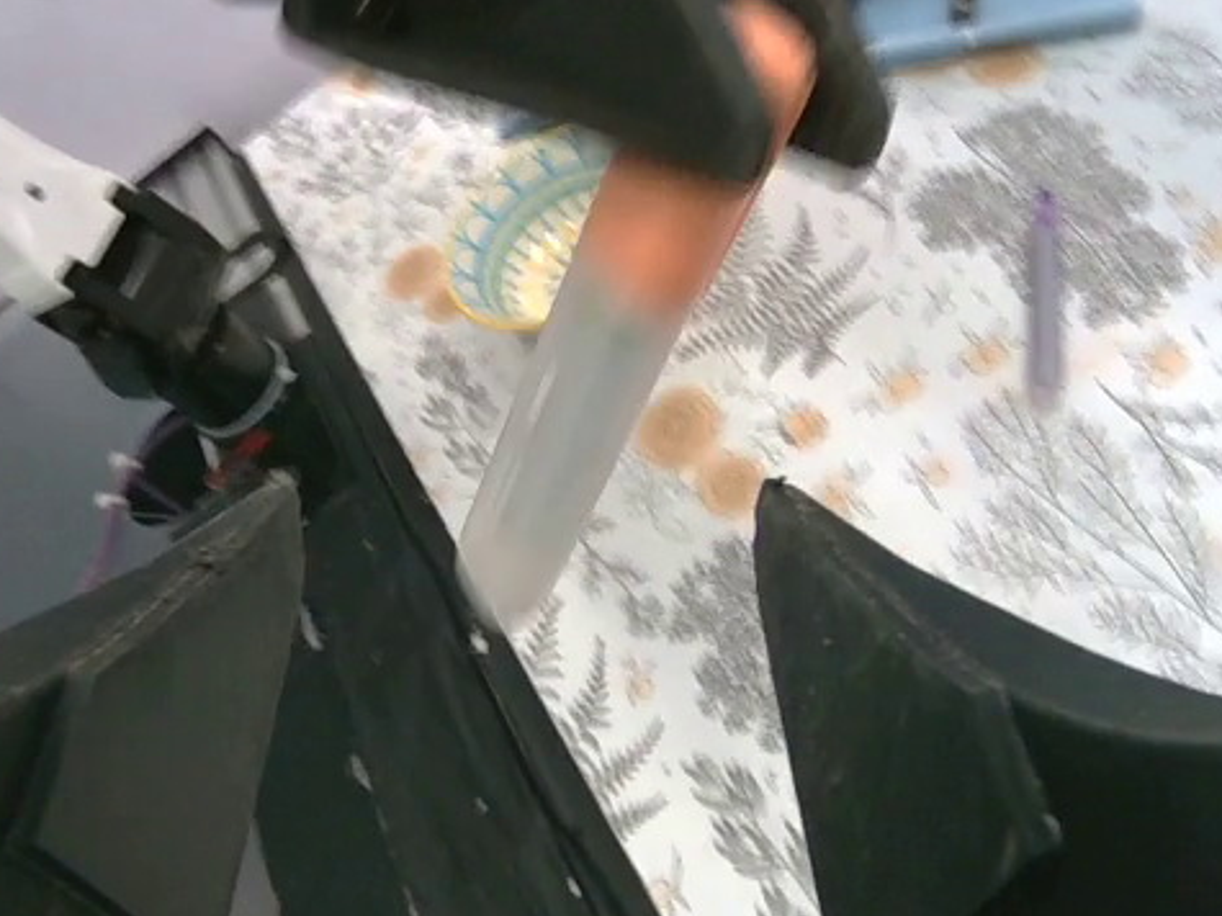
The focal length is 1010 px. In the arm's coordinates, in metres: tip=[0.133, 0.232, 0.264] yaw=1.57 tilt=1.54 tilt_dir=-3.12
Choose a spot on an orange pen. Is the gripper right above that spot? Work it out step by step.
Orange pen: at (595, 379)
Where the gripper would land: (879, 863)
Error right in the picture ≈ 0.013 m (as if seen from straight overhead; perspective puts the point's pixel left of the landing spot)
Error up in the picture ≈ 0.017 m
Picture right, in the arm's axes = (cos(yaw), sin(yaw)) = (cos(1.57), sin(1.57)) = (0.001, 1.000)
Picture up, in the arm's axes = (-sin(yaw), cos(yaw)) = (-1.000, 0.001)
Move = error right * picture right + error up * picture up = 0.013 * (0.001, 1.000) + 0.017 * (-1.000, 0.001) = (-0.017, 0.013) m
New position = tip + move = (0.133, 0.232) + (-0.017, 0.013) = (0.116, 0.245) m
Length of the move = sqrt((-0.017)^2 + 0.013^2) = 0.021 m
Lined up (within 0.02 m)? 0.021 >= 0.02, so no
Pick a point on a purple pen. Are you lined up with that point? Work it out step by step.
Purple pen: at (1043, 289)
Where the gripper would land: (879, 863)
Error right in the picture ≈ 0.107 m
Error up in the picture ≈ 0.201 m
Picture right, in the arm's axes = (cos(yaw), sin(yaw)) = (cos(1.57), sin(1.57)) = (0.001, 1.000)
Picture up, in the arm's axes = (-sin(yaw), cos(yaw)) = (-1.000, 0.001)
Move = error right * picture right + error up * picture up = 0.107 * (0.001, 1.000) + 0.201 * (-1.000, 0.001) = (-0.201, 0.107) m
New position = tip + move = (0.133, 0.232) + (-0.201, 0.107) = (-0.068, 0.339) m
Length of the move = sqrt((-0.201)^2 + 0.107^2) = 0.228 m
Lined up (within 0.02 m)? 0.228 >= 0.02, so no
